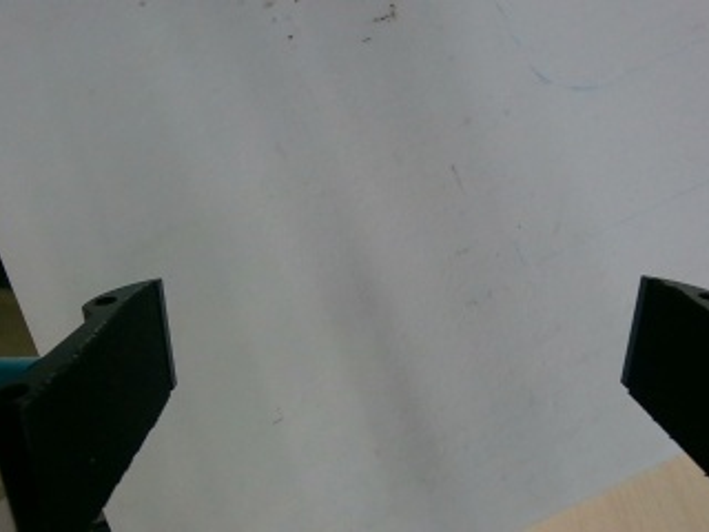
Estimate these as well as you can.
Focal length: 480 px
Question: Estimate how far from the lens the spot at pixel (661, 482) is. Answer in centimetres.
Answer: Looks like 25.6 cm.

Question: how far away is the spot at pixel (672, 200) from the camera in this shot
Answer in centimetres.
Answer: Approximately 26.3 cm.

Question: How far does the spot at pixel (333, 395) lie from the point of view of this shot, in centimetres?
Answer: Around 24.9 cm.

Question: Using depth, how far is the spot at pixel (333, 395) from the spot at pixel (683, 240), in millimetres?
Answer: Roughly 206 mm in a straight line.

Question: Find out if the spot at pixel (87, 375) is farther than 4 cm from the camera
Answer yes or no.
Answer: yes

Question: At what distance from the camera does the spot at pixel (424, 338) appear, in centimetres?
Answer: Estimated at 25.3 cm.

